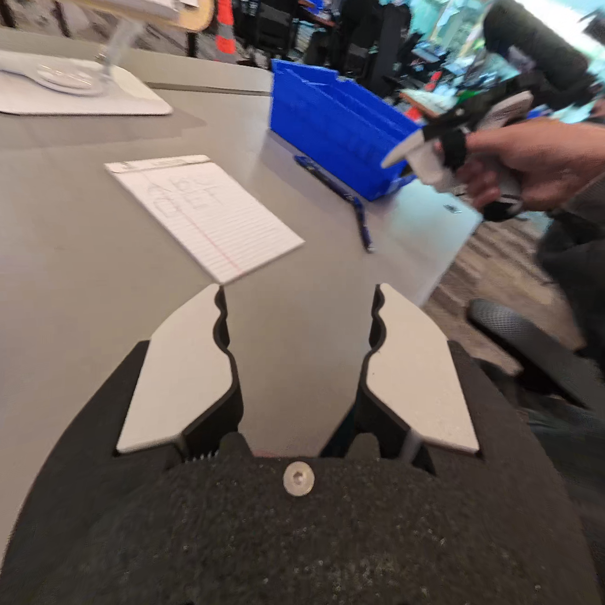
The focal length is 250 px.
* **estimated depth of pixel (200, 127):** 420 millimeters
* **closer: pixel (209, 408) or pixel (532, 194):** pixel (209, 408)
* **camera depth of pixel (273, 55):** 2940 millimeters
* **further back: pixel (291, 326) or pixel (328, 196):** pixel (328, 196)
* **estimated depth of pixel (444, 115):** 261 millimeters
